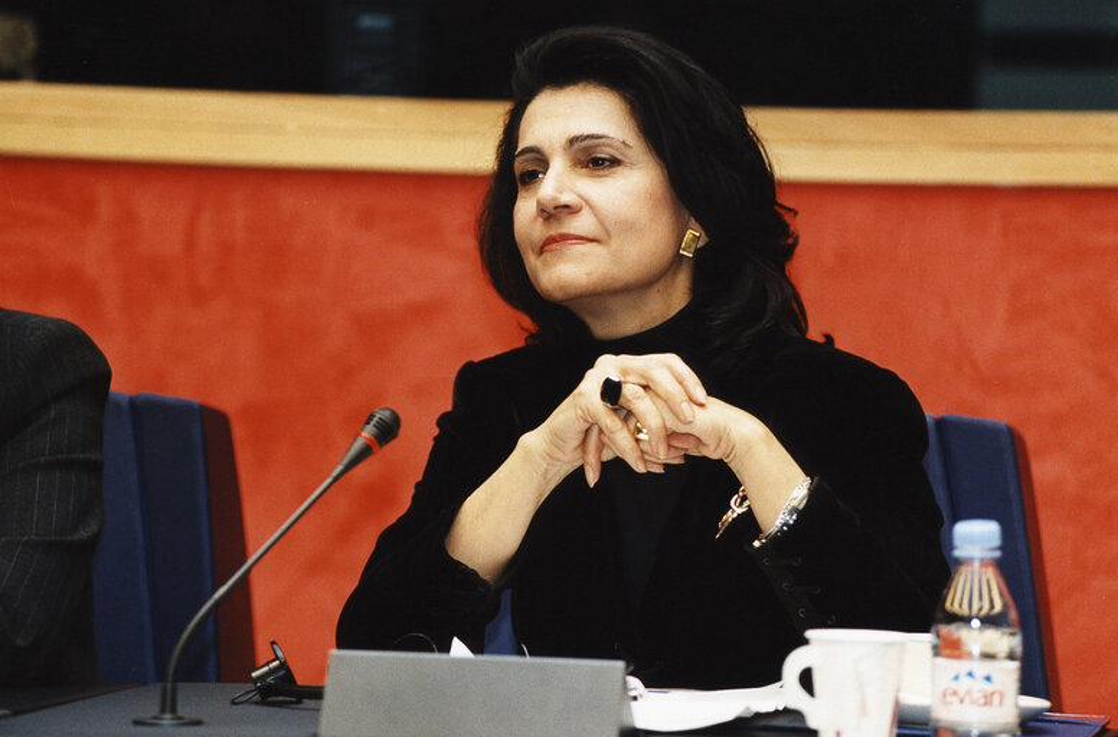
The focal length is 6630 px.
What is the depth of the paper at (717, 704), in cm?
476.0
